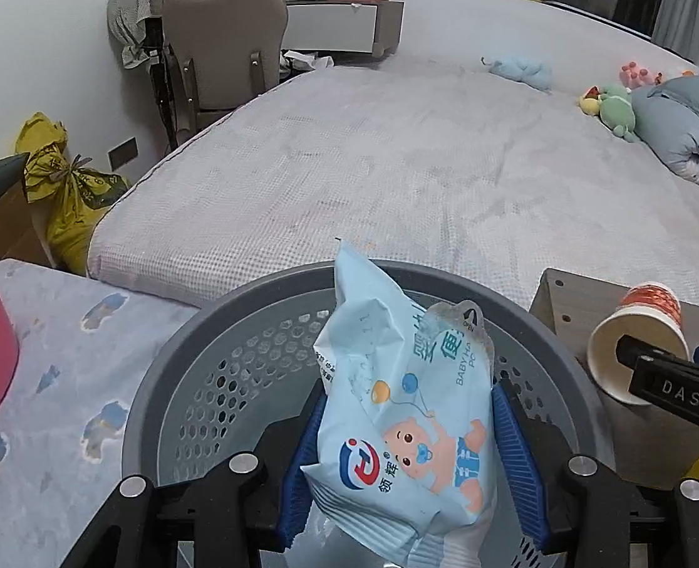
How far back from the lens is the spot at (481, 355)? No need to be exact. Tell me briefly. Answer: The spot at (481, 355) is at a depth of 12 cm.
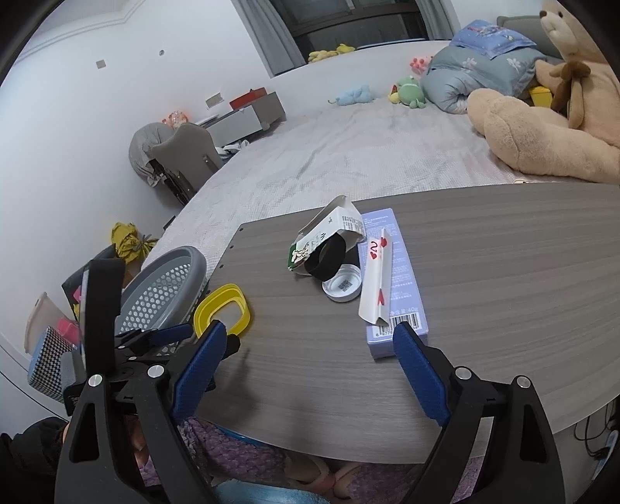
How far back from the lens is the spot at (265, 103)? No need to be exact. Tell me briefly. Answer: The spot at (265, 103) is at a depth of 132 cm.
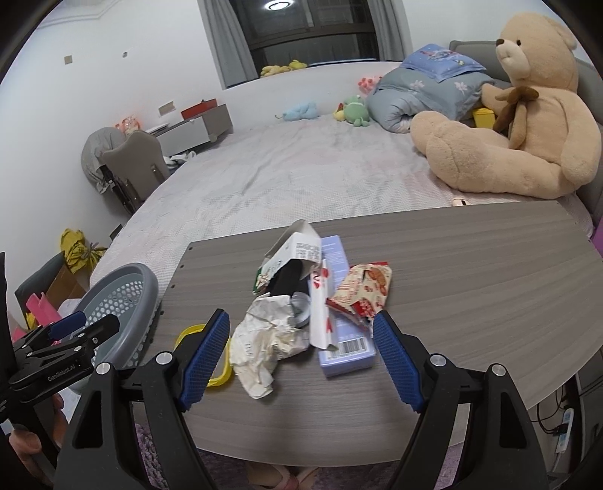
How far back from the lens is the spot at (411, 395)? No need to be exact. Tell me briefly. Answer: The spot at (411, 395) is at a depth of 6 cm.
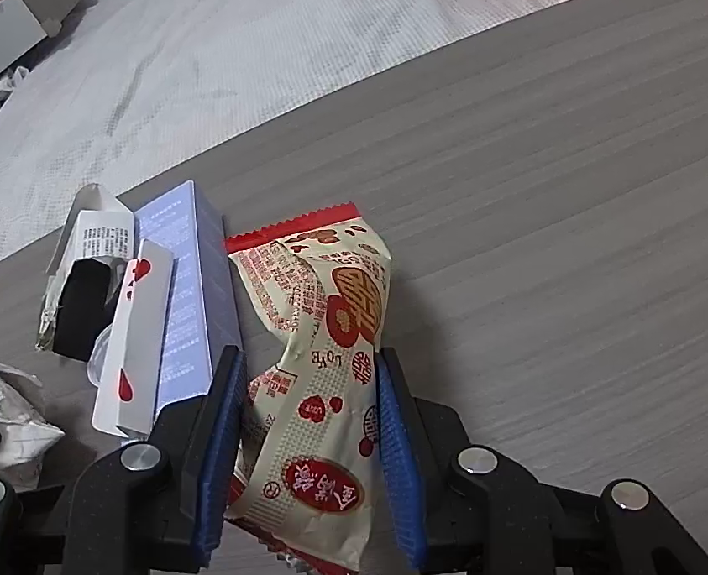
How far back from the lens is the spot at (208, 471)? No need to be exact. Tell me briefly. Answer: The spot at (208, 471) is at a depth of 8 cm.
